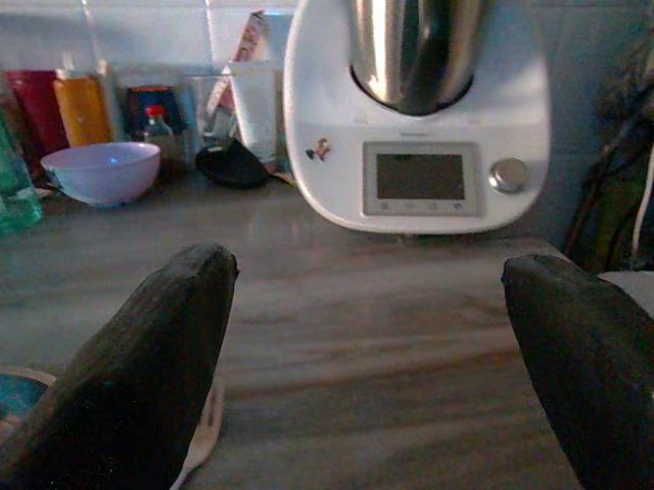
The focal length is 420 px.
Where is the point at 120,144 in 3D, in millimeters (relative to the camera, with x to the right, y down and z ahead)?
(-288, -134, 576)

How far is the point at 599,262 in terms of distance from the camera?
24.48 inches

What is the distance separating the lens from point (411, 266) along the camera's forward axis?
0.38 metres

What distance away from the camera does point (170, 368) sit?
2.62 inches

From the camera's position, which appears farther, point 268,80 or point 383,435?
point 268,80

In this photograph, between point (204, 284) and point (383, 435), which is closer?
point (204, 284)

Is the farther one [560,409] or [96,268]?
[96,268]

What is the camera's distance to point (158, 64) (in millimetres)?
626

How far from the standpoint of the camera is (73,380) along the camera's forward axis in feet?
0.19

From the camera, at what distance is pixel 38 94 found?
21.85 inches

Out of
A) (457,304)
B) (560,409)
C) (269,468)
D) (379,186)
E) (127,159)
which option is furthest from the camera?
(127,159)

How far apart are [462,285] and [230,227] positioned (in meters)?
0.26

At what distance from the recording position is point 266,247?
0.41 metres

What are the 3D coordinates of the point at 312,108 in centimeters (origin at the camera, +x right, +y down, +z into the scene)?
(-1.4, -14.2, 44.4)

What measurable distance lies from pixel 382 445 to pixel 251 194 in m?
0.41

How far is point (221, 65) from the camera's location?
2.067 ft

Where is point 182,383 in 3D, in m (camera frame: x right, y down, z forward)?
(-0.024, 0.025, 0.070)

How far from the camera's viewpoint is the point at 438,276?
1.189ft

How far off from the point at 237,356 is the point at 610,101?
0.61 metres

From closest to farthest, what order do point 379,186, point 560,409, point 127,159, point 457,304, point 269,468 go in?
point 560,409 < point 269,468 < point 457,304 < point 379,186 < point 127,159

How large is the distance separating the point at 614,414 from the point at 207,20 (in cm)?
69.0

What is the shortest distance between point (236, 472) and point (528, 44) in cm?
49.5

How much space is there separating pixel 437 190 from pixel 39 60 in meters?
0.63
